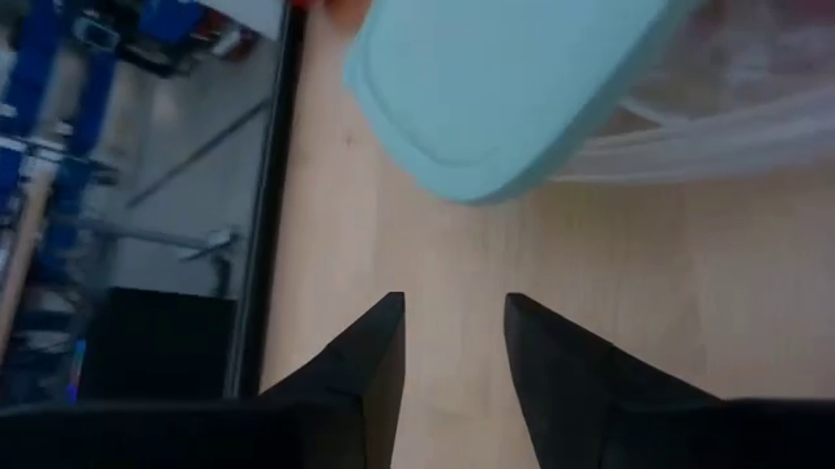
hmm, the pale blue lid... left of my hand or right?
right
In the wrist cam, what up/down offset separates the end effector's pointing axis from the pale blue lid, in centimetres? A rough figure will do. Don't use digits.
up: six centimetres
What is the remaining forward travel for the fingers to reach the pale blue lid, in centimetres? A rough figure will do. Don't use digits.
five centimetres
